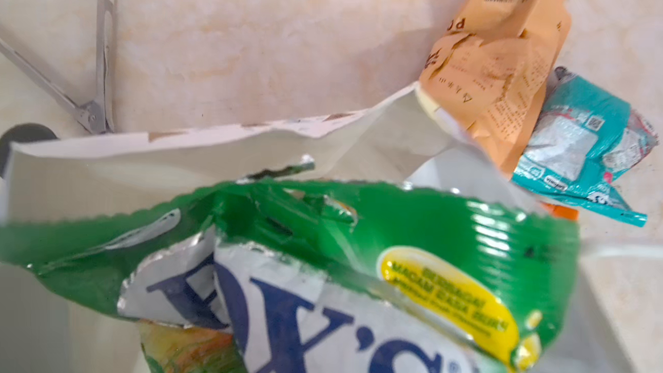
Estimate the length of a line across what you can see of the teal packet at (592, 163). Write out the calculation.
Physical size ≈ 12.3 cm
Opposite edges: (575, 207), (619, 98)
Size in the image = √((619 − 575)² + (207 − 98)²) = 118 px
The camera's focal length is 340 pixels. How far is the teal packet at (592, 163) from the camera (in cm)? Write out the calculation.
Depth = focal length × physical size ÷ size in the image = 340 × 12.3 ÷ 118 = 35.4 cm
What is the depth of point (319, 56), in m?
0.39
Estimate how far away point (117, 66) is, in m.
0.37
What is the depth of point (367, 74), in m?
0.40
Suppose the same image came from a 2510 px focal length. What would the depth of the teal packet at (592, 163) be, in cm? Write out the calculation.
Depth = focal length × physical size ÷ size in the image = 2510 × 12.3 ÷ 118 = 261.6 cm
